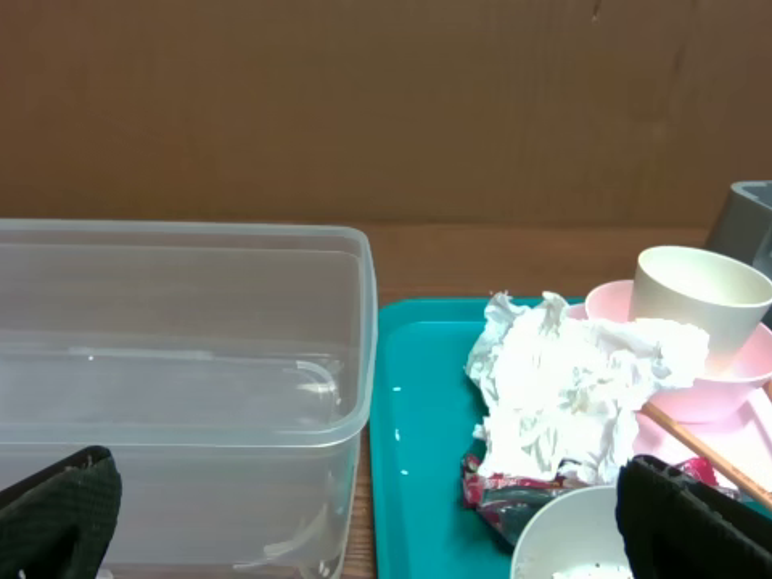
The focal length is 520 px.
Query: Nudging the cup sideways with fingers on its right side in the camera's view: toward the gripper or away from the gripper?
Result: toward the gripper
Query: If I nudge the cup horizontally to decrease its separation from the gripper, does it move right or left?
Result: left
